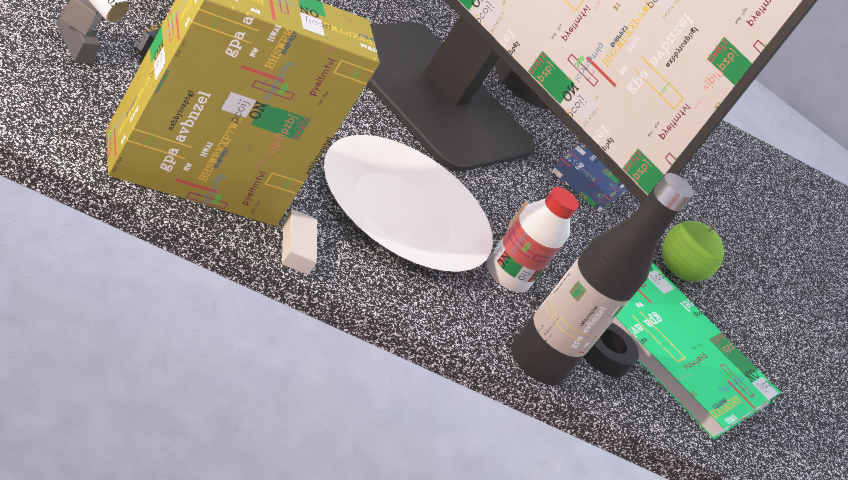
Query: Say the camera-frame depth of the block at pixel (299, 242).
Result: Estimated at 1.48 metres.
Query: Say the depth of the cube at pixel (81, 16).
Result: Estimated at 1.52 metres.
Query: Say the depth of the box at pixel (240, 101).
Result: Estimated at 1.41 metres.
